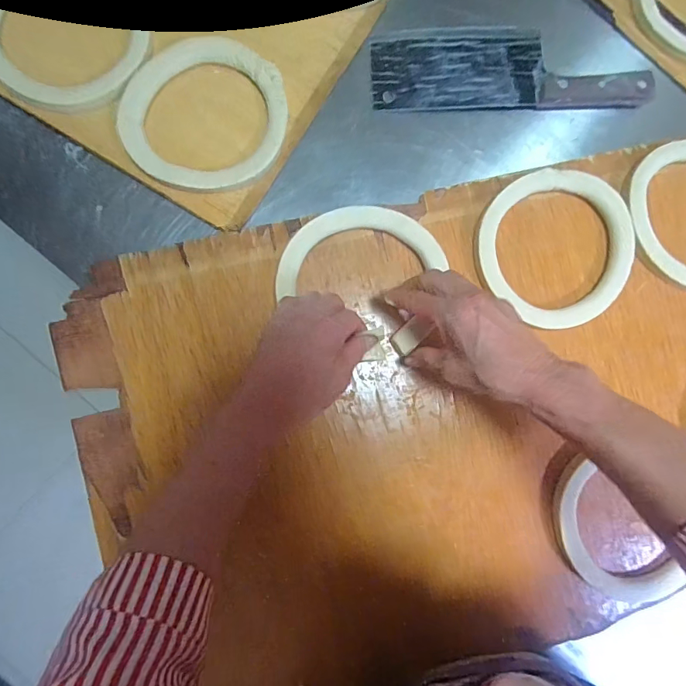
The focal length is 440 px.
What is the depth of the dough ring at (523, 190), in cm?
42.8
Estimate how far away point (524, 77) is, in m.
0.434
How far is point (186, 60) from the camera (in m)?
0.409
